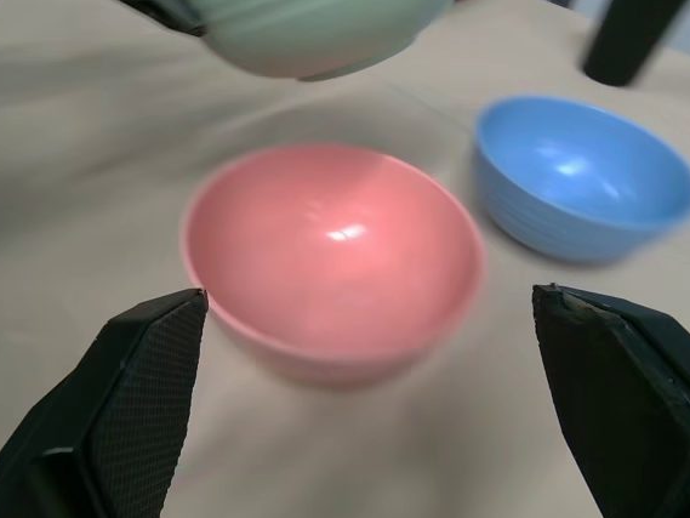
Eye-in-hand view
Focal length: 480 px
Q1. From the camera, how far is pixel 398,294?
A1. ~256 millimetres

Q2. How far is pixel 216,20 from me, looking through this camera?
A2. ~178 millimetres

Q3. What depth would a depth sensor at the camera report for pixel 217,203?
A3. ~238 millimetres

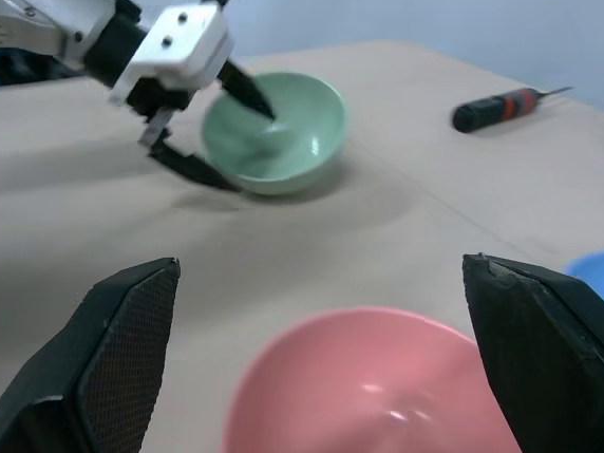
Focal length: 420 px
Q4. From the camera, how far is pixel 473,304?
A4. ~98 millimetres

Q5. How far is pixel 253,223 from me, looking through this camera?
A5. ~348 millimetres

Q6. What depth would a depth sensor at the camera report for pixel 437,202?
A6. ~398 millimetres

